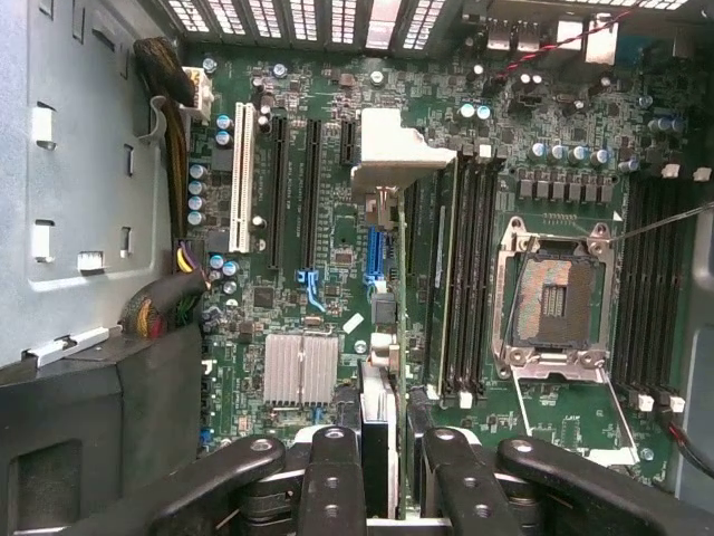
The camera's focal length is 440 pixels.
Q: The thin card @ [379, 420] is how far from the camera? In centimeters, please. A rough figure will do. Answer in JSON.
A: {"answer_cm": 13}
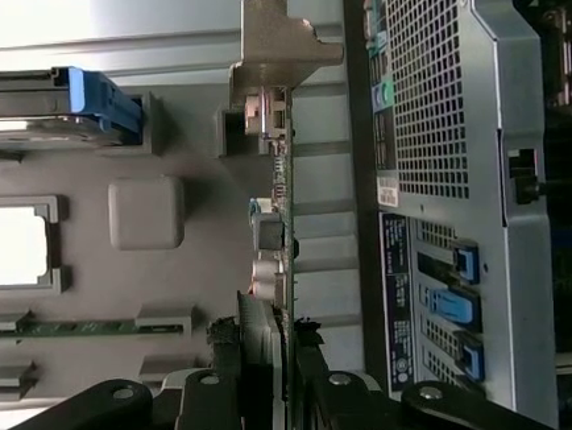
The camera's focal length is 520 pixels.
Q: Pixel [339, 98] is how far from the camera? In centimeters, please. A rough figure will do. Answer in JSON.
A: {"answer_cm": 35}
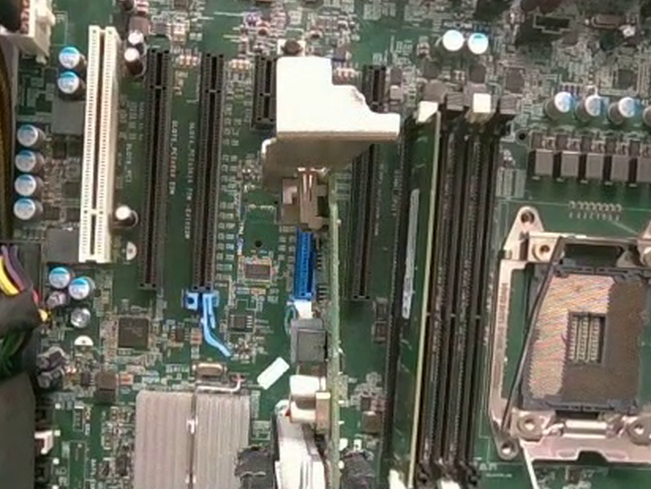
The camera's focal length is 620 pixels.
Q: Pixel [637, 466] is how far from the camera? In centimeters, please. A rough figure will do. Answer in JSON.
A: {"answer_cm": 26}
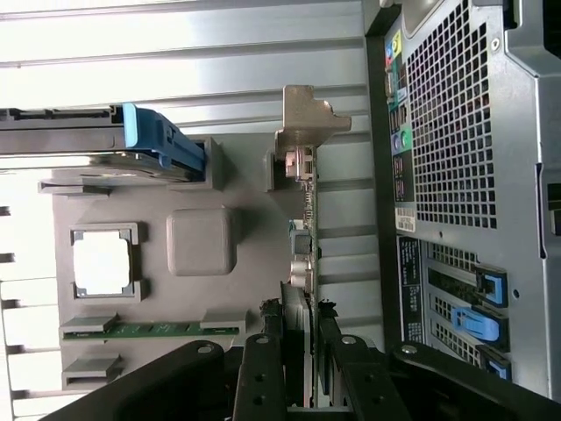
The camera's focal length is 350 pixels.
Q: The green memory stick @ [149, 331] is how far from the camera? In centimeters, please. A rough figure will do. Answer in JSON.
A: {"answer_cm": 27}
